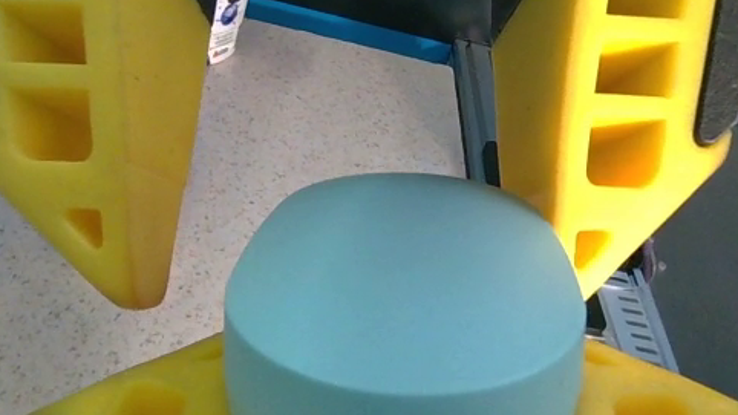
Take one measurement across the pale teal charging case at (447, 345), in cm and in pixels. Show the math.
True size ≈ 3.5 cm
Endpoints: (225, 345), (582, 345)
Apparent size = 582 - 225 = 357 px
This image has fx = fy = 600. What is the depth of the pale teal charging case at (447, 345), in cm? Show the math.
Distance from the camera = focal length * true size / apparent size = 600 * 3.5 / 357 = 5.9 cm
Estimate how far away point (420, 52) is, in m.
0.703
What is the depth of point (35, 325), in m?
0.314
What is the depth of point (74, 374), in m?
0.300
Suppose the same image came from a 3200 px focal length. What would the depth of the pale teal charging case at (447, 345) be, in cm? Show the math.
Distance from the camera = focal length * true size / apparent size = 3200 * 3.5 / 357 = 31.4 cm
